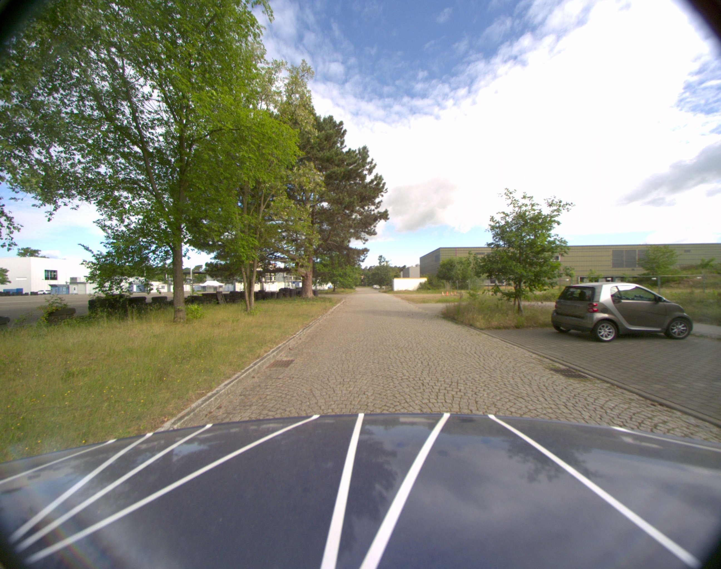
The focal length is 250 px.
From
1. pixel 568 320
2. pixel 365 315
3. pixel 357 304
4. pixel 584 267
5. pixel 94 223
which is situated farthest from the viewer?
pixel 584 267

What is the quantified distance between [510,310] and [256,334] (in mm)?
9908

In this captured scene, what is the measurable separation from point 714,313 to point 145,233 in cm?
2071

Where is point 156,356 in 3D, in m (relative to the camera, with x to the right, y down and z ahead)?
(-4.14, 1.39, 5.10)

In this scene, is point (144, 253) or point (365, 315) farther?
point (365, 315)

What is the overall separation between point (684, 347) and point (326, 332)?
32.5 feet

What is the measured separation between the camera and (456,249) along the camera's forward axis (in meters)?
61.6

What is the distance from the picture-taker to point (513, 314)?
1043 cm

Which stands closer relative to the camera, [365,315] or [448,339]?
[448,339]

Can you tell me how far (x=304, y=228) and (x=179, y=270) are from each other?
16.7 feet

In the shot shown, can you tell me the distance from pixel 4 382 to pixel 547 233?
14868 mm

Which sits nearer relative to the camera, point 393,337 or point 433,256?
point 393,337

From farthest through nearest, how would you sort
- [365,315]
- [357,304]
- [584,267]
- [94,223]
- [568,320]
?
1. [584,267]
2. [357,304]
3. [365,315]
4. [94,223]
5. [568,320]

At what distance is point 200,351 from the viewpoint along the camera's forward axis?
5549 millimetres

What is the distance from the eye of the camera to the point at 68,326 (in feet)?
25.6

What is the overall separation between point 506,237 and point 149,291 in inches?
584

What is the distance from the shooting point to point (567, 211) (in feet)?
31.7

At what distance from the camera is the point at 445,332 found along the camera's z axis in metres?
9.05

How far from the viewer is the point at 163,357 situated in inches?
198

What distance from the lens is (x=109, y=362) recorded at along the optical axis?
4755mm

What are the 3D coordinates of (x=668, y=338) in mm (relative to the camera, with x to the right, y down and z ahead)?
(7987, 1327, 6607)

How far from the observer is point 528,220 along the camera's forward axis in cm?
1034

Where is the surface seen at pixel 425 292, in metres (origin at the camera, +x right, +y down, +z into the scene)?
(10.87, 0.84, 43.46)
